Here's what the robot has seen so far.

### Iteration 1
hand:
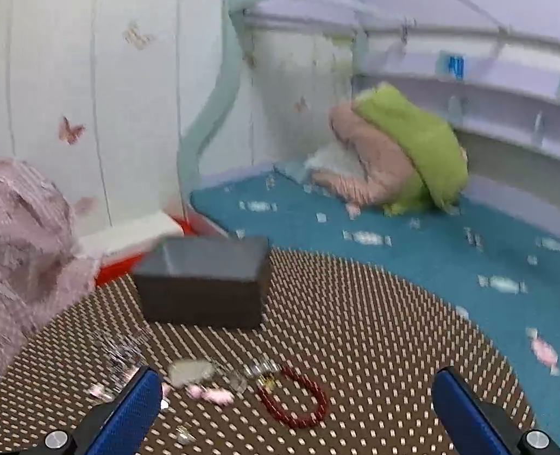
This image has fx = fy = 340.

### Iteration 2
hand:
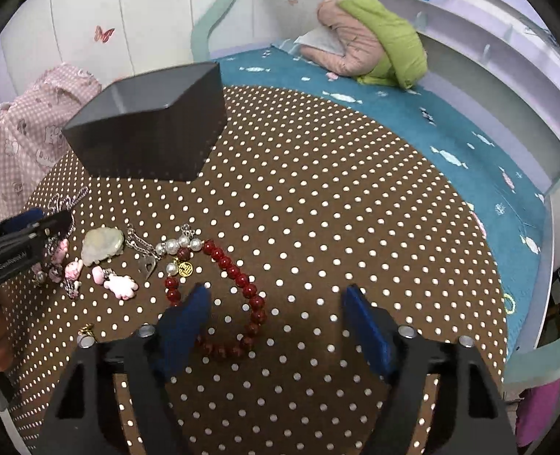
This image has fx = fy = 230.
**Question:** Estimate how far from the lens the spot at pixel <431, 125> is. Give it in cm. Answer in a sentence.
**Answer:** Measured from the camera, the spot at pixel <431, 125> is 76.5 centimetres away.

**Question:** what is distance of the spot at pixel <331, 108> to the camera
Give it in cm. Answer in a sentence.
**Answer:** The range from the camera to the spot at pixel <331, 108> is 23.4 centimetres.

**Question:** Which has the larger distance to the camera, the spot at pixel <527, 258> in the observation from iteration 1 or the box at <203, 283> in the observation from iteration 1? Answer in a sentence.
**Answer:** Of the spot at pixel <527, 258> in the observation from iteration 1 and the box at <203, 283> in the observation from iteration 1, the camera is farther from the spot at pixel <527, 258> in the observation from iteration 1.

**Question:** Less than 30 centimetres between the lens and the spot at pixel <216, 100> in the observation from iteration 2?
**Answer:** yes

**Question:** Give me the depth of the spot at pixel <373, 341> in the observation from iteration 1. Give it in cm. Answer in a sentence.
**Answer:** The depth of the spot at pixel <373, 341> in the observation from iteration 1 is 32.5 centimetres.

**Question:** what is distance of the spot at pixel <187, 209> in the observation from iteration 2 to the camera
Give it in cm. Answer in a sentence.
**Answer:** The spot at pixel <187, 209> in the observation from iteration 2 sits 15.4 centimetres from the camera.

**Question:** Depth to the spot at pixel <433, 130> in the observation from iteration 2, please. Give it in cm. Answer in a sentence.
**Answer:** Looking through the camera, the spot at pixel <433, 130> in the observation from iteration 2 is about 74.4 centimetres away.

